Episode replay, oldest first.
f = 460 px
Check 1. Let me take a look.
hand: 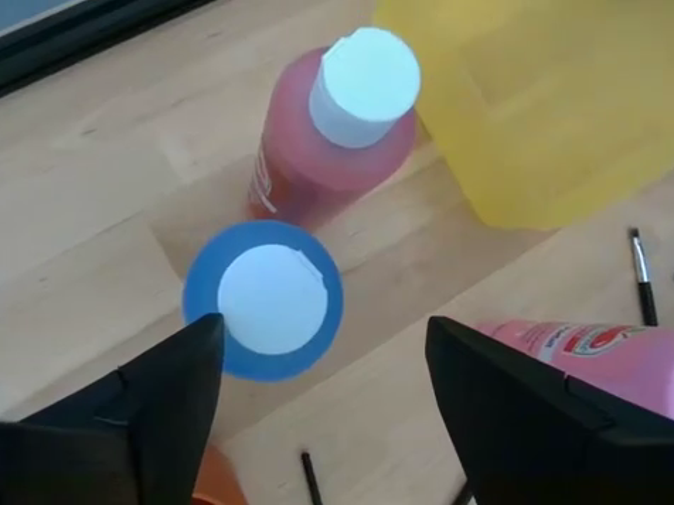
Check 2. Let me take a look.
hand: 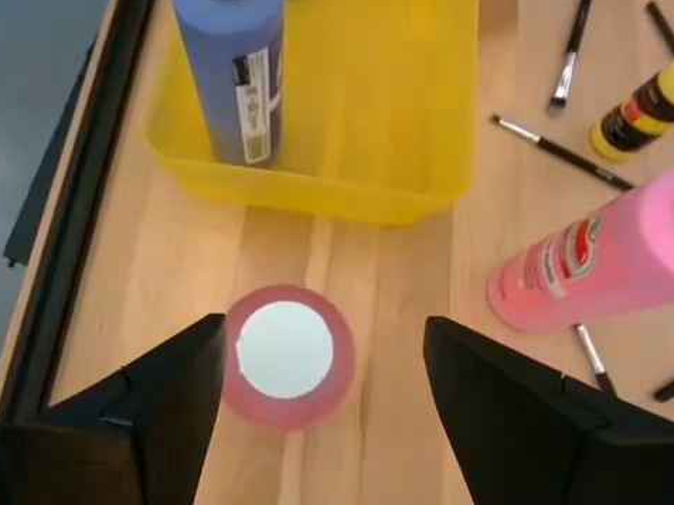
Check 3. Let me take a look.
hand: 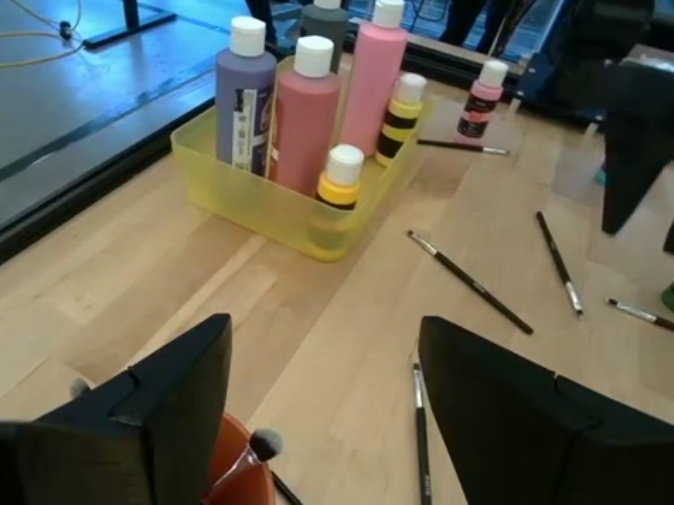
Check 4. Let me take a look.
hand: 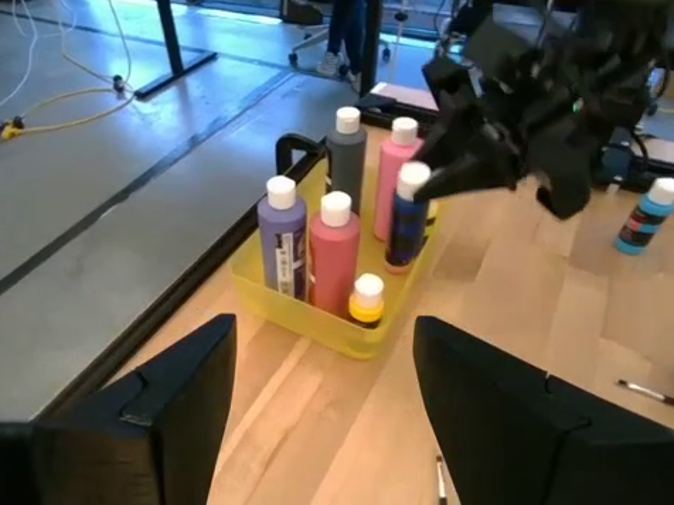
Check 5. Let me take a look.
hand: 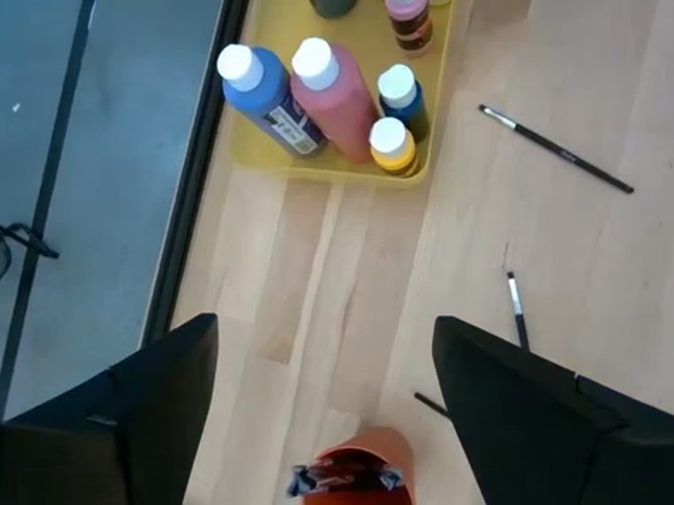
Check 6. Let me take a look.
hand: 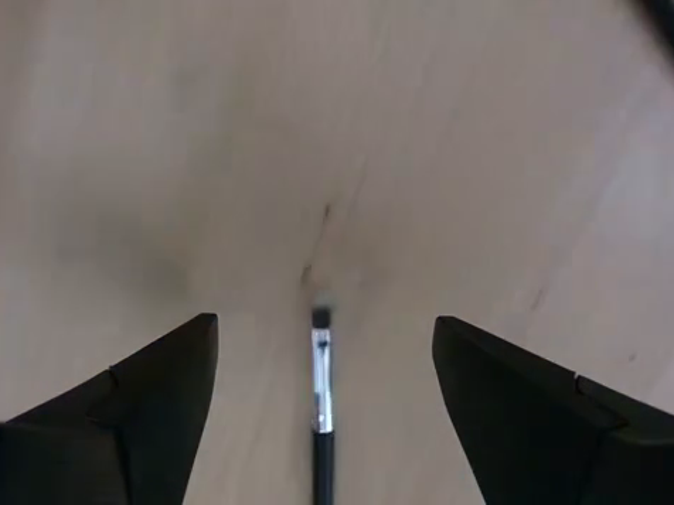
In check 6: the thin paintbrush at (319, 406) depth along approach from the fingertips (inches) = 0.4
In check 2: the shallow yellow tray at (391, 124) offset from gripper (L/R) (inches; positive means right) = 2.7
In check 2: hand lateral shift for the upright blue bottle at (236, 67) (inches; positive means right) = -1.2
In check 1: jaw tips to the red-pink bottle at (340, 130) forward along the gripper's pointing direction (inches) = 1.6
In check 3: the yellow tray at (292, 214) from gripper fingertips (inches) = 10.9
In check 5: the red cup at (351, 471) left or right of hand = right
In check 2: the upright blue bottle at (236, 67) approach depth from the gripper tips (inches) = 5.2
